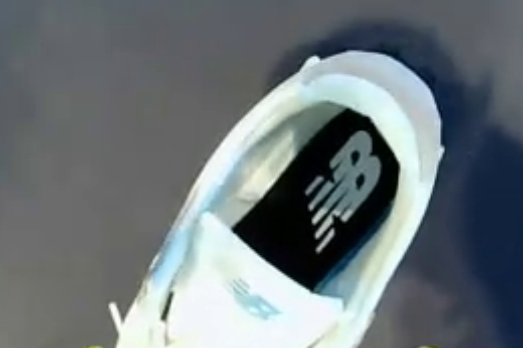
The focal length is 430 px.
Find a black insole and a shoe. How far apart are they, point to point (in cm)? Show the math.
Black insole: pixel (334, 194), depth ≈ 20.9 cm
Shoe: pixel (280, 254), depth ≈ 21.9 cm
Offset across the image ≈ 4.1 cm
Depth offset = 21.9 - 20.9 = 1.0 cm
Total distance = sqrt(offset across the image^2 + depth offset^2) = sqrt(4.1^2 + 1.0^2) = 4.2 cm
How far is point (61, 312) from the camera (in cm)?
30.4
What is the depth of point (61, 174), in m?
0.29
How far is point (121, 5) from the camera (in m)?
0.26
